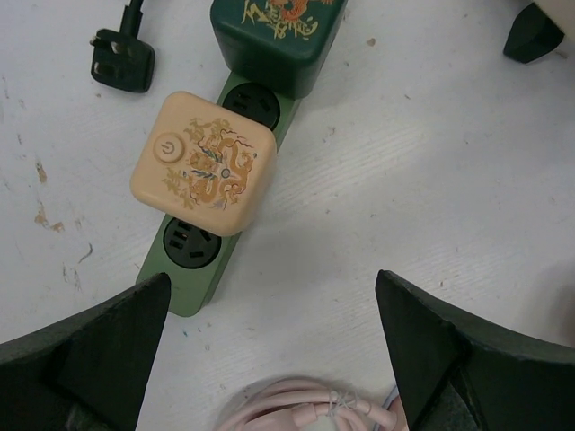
Q1. If you read the image row by row starting at the top edge, which of the green socket strip or the black plug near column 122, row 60 comes up first?
A. the green socket strip
B. the black plug
A1. B. the black plug

Q2. Which of the green cube socket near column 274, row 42 or the black plug would a right-to-left scan of the image pass over first?
A. the green cube socket
B. the black plug
A2. A. the green cube socket

Q3. To fix the centring error on the black plug, should the camera be rotated right or left?
A. left
B. right
A3. A. left

Q4. As the camera sees it, are both 'the gripper isn't right of the green socket strip' and 'the green socket strip isn't left of the gripper' true?
A. yes
B. no
A4. B. no

